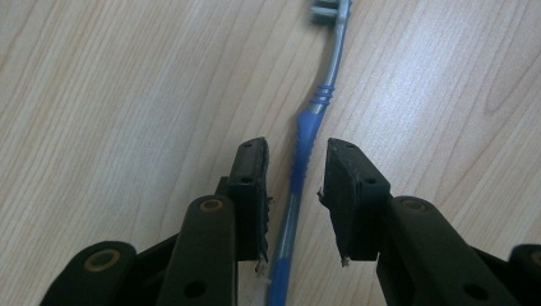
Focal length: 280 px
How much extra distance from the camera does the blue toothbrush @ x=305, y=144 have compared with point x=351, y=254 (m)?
~0.046m

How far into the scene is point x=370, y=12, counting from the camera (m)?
~0.129m

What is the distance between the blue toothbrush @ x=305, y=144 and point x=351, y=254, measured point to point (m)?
~0.056m

